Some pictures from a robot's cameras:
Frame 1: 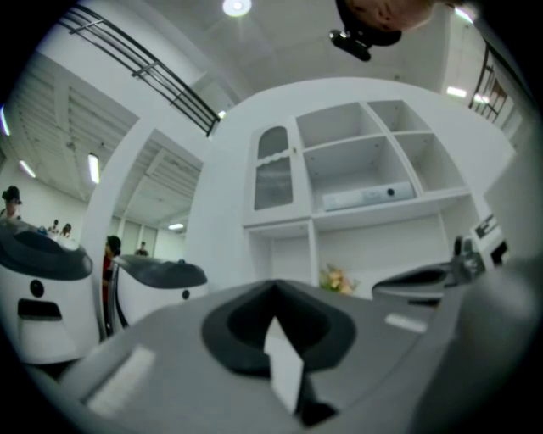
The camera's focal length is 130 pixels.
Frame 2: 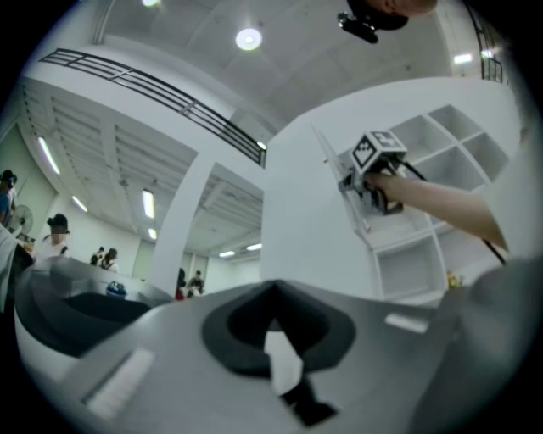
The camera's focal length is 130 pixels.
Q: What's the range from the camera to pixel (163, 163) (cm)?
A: 152.6 cm
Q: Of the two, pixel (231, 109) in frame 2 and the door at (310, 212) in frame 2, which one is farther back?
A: pixel (231, 109) in frame 2
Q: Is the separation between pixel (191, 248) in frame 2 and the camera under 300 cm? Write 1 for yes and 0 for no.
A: 0
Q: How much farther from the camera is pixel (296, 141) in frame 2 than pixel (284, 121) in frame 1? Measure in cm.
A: 104.5 cm
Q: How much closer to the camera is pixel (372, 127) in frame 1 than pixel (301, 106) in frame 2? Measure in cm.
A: 266.4 cm
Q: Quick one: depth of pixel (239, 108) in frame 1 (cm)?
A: 175.7 cm
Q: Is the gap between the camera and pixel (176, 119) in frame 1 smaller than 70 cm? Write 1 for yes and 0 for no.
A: 0
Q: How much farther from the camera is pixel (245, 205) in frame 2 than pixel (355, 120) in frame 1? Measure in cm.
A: 191.5 cm
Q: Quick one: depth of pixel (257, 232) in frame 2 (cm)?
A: 354.3 cm
